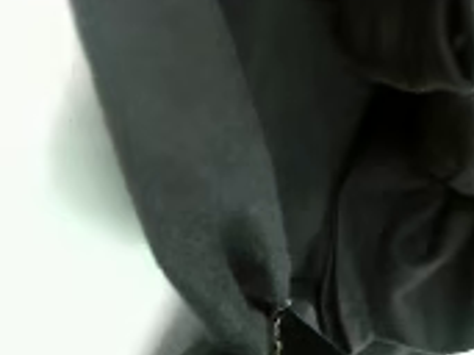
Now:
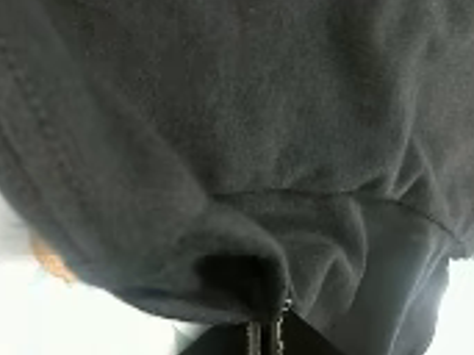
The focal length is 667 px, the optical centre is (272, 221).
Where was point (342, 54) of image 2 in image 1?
out of view
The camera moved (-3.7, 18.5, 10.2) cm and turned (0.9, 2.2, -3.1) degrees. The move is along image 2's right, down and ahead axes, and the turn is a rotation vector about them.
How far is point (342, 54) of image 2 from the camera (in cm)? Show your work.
In image 1: out of view, so can't triangulate
Estimated depth ~ 17.8 cm
